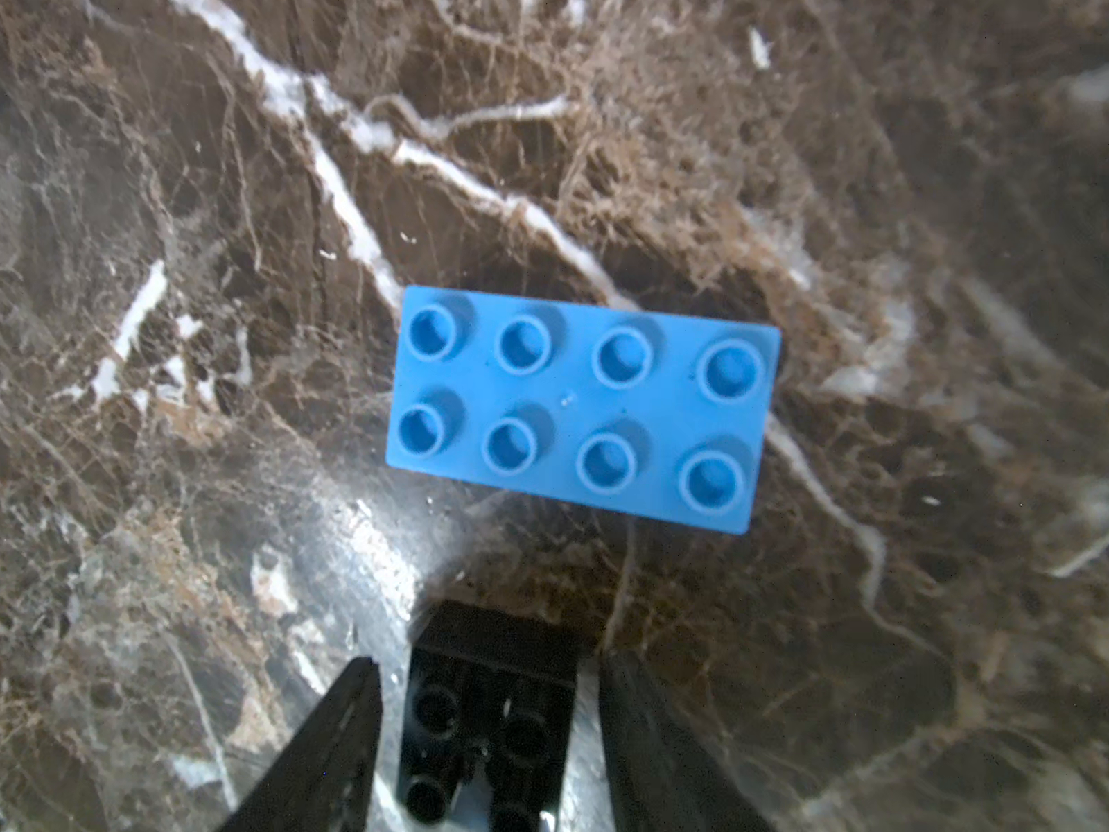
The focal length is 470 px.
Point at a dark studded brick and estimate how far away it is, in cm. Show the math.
Position in the image: (492, 706)
Edges: (407, 710), (571, 729)
Apparent size = sqrt((571 - 407)^2 + (729 - 710)^2) = 165 px
True size: about 3.0 cm
Distance = focal length * true size / apparent size = 470 * 3.0 / 165 = 8.5 cm
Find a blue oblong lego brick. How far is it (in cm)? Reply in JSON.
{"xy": [581, 410], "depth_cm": 8.0}
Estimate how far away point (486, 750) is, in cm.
8.8
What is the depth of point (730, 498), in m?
0.074
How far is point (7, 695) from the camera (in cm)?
13.8
